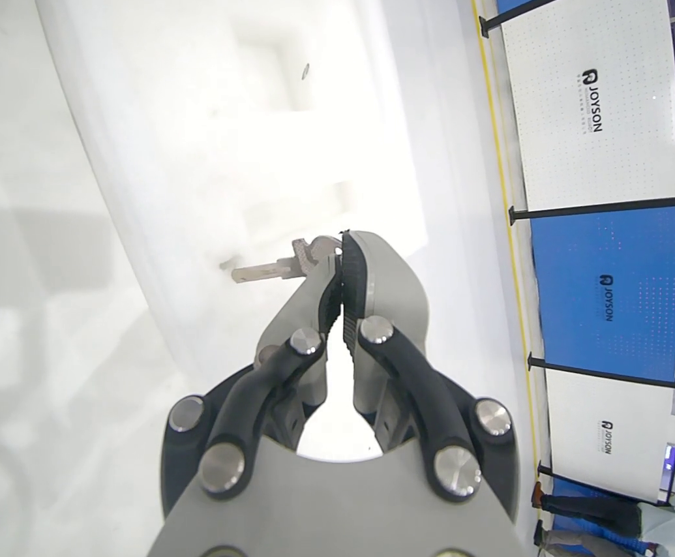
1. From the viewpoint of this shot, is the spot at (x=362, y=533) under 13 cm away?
Yep.
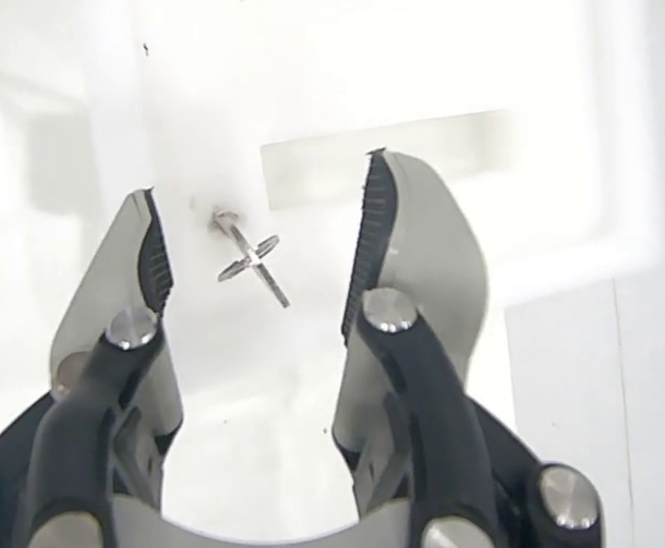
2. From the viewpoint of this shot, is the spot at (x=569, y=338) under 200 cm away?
Yep.
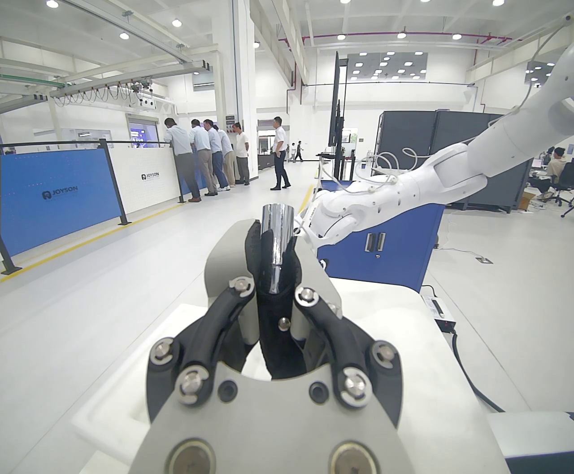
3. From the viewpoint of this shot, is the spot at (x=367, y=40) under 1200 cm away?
Yep.
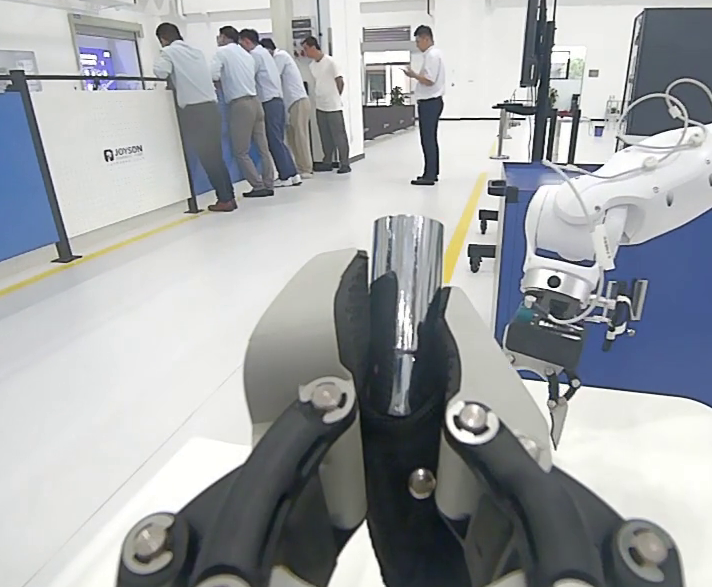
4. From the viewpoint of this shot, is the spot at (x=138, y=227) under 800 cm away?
Yep.
